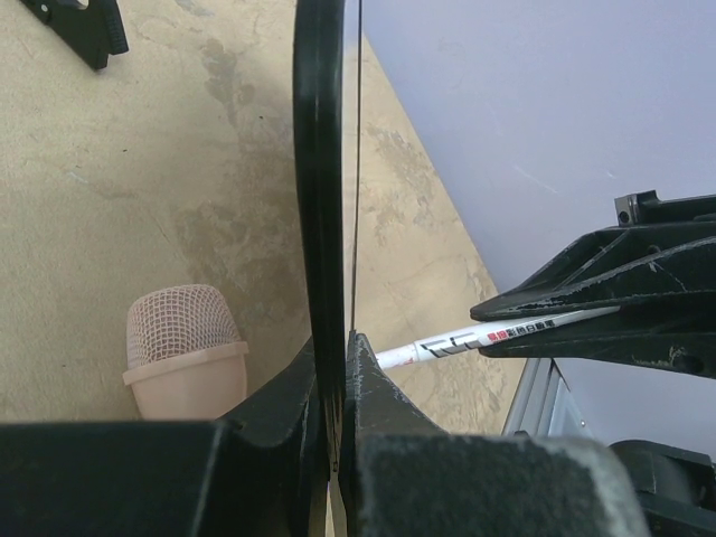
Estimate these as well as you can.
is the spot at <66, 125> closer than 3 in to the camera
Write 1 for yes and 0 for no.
0
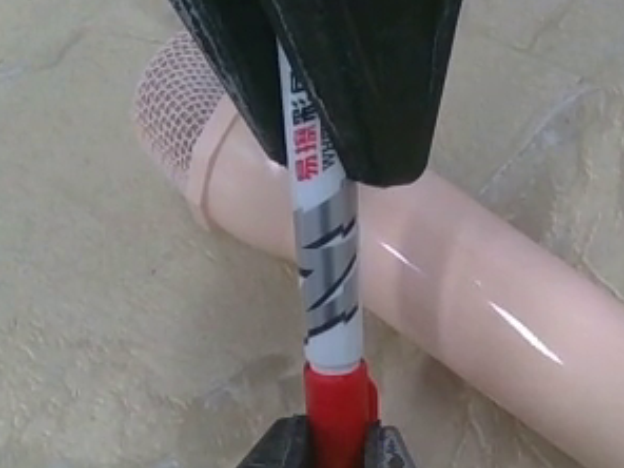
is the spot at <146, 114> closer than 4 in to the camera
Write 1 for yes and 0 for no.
0
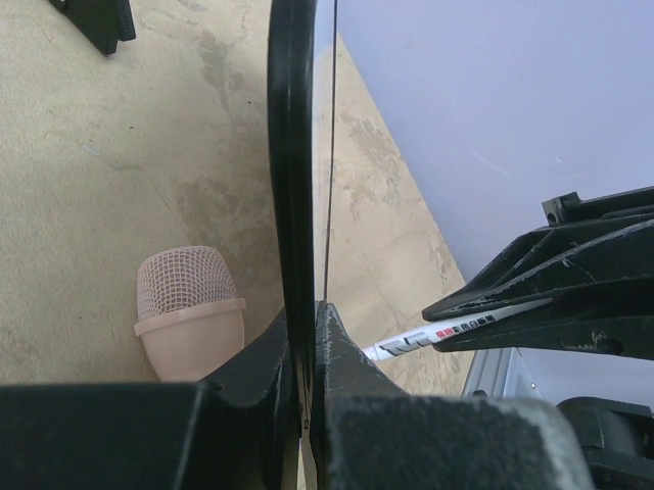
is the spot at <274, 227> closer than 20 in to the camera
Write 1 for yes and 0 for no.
1
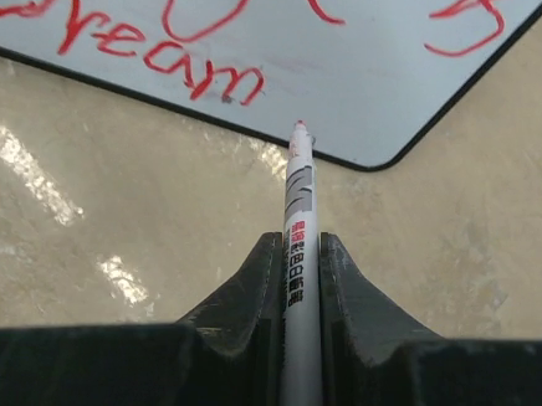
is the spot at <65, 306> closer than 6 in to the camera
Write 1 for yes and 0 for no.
0
